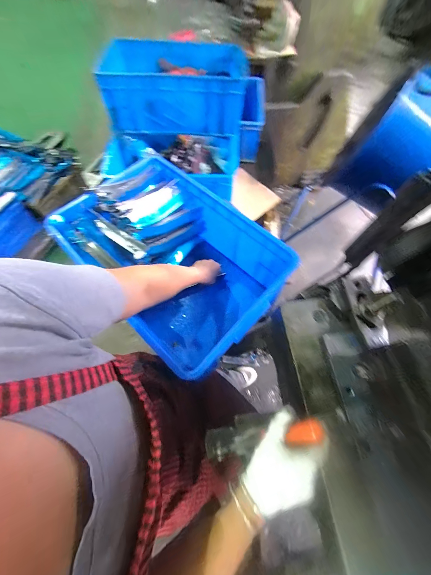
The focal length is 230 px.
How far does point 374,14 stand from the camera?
3.439ft

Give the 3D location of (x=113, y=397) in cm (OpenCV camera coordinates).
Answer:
(-10.6, 11.4, 23.7)

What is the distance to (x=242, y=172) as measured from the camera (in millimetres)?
951

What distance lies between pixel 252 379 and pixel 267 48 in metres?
1.407

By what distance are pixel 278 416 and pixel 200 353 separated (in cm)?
32.2

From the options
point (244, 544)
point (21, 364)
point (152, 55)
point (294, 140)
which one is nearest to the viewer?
point (21, 364)

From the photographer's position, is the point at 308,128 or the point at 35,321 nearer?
the point at 35,321

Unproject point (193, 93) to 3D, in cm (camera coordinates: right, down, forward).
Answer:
(-6.7, -60.2, 70.7)

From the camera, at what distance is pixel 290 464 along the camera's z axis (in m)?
0.291

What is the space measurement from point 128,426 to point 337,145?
1662 mm

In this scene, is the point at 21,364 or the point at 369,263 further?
the point at 369,263

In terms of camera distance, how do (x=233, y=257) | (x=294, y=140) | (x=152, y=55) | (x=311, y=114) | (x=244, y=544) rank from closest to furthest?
1. (x=244, y=544)
2. (x=233, y=257)
3. (x=152, y=55)
4. (x=311, y=114)
5. (x=294, y=140)

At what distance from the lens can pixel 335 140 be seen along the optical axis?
1.301 metres

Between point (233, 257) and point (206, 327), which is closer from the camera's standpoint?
point (206, 327)

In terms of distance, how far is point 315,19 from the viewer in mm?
935

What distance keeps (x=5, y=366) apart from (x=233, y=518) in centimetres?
31.7

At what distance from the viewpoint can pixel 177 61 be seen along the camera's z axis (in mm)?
879

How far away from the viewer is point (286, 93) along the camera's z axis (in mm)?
1242

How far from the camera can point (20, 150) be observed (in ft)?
4.143

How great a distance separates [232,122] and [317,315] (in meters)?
0.766

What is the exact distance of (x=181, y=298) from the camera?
0.673 metres

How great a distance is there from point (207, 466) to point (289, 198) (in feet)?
5.381

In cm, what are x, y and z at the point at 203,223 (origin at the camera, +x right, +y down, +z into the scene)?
(-3.4, -18.5, 66.5)
